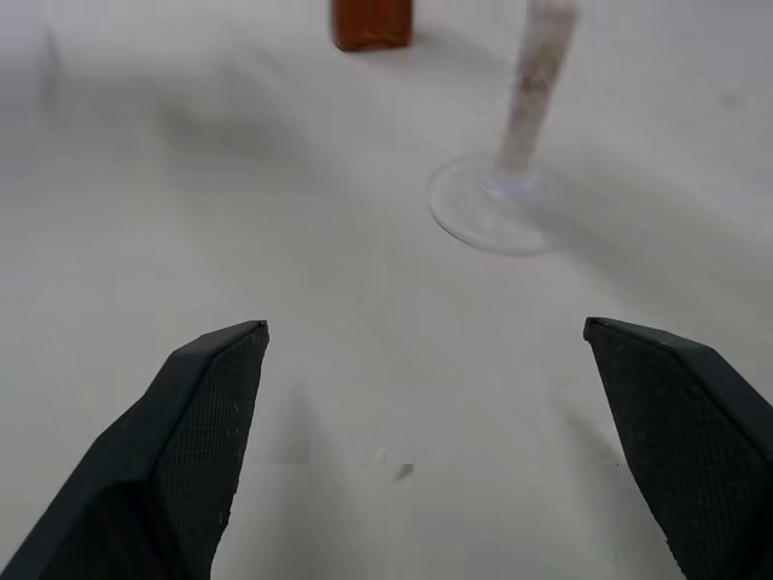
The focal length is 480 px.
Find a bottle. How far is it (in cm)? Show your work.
Position in the image: (366, 24)
Edge pixels: (332, 25), (411, 25)
Size in the image = 411 − 332 = 79 px
Real size ≈ 5.2 cm
Depth = focal length × real size / size in the image = 480 × 5.2 / 79 = 31.6 cm
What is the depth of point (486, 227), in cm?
20.7
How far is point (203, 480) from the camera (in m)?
0.069
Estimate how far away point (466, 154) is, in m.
0.243
